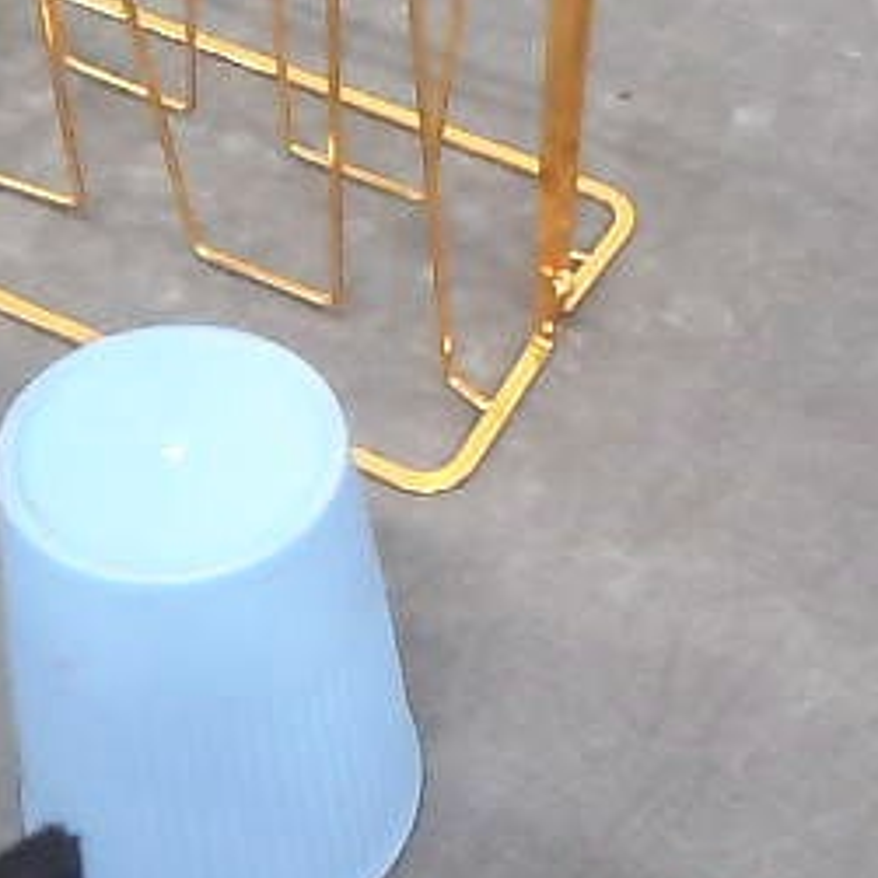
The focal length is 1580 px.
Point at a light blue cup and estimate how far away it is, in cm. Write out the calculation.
Pixel: (211, 718)
Edge pixels: (12, 662), (391, 621)
Span in the image = sqrt((391 - 12)^2 + (662 - 621)^2) = 381 px
Physical span ≈ 6.7 cm
Depth = focal length * physical span / span in the image = 1580 * 6.7 / 381 = 27.8 cm
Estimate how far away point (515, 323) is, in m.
0.431
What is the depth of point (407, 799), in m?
0.328
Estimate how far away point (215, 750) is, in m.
0.270
